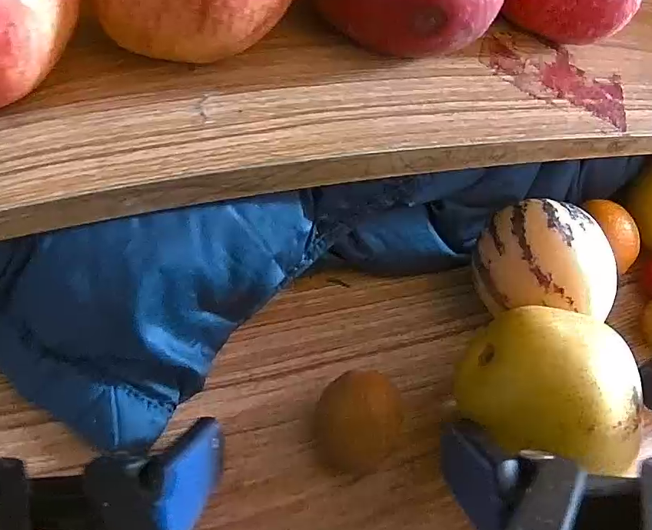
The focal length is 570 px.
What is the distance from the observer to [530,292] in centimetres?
17.5

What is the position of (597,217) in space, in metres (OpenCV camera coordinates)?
(0.111, -0.020, 0.215)

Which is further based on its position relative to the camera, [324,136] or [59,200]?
[324,136]

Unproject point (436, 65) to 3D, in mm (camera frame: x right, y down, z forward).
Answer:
(37, -68, 184)

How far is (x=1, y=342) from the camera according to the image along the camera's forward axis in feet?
0.51

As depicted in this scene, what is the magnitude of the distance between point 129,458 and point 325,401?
0.253ft

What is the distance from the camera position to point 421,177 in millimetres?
179

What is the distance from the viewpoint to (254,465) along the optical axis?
166 mm

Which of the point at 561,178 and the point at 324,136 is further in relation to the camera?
the point at 561,178

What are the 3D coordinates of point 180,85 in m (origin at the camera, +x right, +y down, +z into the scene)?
(-0.042, -0.052, 0.156)

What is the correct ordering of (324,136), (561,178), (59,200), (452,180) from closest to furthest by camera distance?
(59,200) → (324,136) → (452,180) → (561,178)

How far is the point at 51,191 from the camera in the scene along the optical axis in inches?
5.12

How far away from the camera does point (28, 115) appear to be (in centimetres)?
14.1

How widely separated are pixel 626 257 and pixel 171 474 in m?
0.20

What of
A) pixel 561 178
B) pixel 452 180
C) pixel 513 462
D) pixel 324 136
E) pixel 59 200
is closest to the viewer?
pixel 513 462

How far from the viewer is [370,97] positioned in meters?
0.17

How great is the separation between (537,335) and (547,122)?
0.08m

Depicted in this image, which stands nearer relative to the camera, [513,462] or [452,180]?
[513,462]

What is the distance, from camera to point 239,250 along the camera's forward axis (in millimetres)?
161

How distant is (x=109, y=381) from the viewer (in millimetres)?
159

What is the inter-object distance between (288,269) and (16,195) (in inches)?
3.41

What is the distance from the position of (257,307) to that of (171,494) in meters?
0.09

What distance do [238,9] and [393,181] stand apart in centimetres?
7.0
